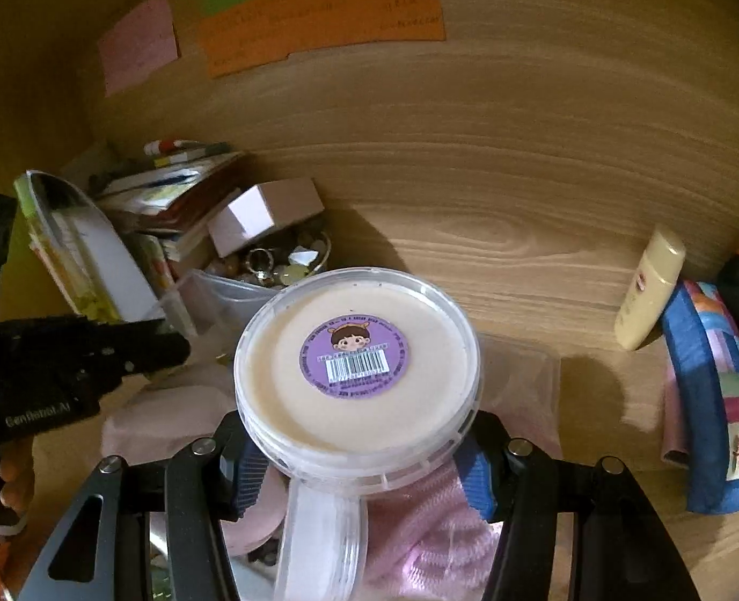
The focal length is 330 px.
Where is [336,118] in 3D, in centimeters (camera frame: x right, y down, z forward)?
(-2.4, -14.1, 23.0)

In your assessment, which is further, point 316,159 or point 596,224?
point 316,159

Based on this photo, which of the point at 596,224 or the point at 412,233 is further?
the point at 412,233

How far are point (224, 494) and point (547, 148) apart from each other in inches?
10.04

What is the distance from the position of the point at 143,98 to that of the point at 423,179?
1.039 ft

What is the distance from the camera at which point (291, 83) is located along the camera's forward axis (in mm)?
217

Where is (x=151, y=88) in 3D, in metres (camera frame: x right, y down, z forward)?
(-0.230, -0.226, 0.241)

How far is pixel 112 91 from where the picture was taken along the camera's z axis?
0.25 metres

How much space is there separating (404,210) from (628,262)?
0.20 m

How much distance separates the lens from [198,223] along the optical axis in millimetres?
244

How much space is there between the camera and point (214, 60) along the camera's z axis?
0.21m

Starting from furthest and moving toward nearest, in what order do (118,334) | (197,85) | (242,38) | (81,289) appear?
(81,289) > (197,85) > (242,38) > (118,334)

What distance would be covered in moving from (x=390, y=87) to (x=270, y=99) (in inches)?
4.05

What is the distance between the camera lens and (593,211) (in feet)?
0.68

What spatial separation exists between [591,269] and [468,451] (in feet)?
0.77

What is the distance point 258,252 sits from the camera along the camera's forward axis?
251 millimetres

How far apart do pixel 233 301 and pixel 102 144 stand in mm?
333

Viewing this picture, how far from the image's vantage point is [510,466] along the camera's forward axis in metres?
0.07

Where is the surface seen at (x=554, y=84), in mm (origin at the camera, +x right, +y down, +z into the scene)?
(123, -142, 159)

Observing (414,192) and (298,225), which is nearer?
(414,192)

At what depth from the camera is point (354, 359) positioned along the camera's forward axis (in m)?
0.09

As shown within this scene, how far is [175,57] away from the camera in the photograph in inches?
8.40

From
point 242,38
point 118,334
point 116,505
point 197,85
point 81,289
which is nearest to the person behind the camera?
point 116,505
